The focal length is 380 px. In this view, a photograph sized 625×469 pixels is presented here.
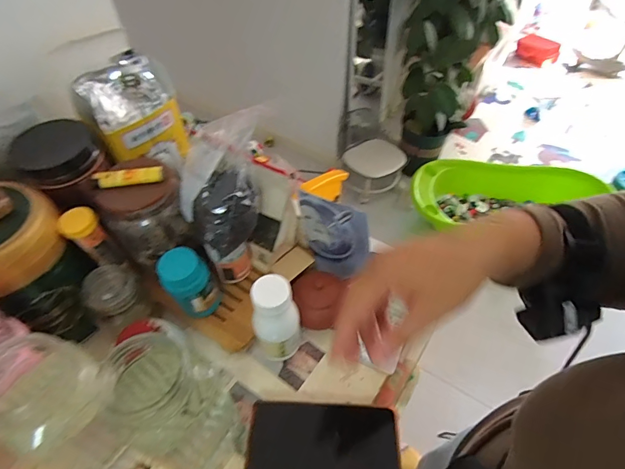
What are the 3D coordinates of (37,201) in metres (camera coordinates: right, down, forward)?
(-0.289, -0.034, 0.421)

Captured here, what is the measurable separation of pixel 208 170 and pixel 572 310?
1.224 ft

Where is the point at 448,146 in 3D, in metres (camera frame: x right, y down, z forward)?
(0.776, -0.499, 2.133)

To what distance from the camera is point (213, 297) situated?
49.8 cm

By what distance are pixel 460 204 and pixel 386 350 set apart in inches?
65.04

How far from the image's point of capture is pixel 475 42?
4.864ft

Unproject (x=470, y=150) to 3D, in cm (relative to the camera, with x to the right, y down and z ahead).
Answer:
(91.2, -48.2, 216.6)

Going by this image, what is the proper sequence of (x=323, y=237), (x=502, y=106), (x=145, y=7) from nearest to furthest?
(x=323, y=237) < (x=145, y=7) < (x=502, y=106)

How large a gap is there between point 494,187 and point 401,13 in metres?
0.955

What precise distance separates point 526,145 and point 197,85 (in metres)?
1.921

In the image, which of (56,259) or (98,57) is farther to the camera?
(98,57)

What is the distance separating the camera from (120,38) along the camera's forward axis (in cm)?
49.8

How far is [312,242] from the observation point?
1.817 feet

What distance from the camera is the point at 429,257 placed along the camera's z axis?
0.933ft

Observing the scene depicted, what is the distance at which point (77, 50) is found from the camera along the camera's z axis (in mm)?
482

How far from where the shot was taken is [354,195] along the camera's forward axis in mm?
1893

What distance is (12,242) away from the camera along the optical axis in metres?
0.393

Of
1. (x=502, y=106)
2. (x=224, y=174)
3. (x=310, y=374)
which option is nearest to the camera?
(x=224, y=174)

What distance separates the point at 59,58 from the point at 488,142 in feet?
7.327

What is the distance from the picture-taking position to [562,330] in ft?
0.942

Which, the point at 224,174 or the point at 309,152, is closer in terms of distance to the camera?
the point at 224,174

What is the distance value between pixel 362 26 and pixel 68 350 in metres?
2.131

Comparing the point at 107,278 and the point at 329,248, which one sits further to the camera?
the point at 329,248
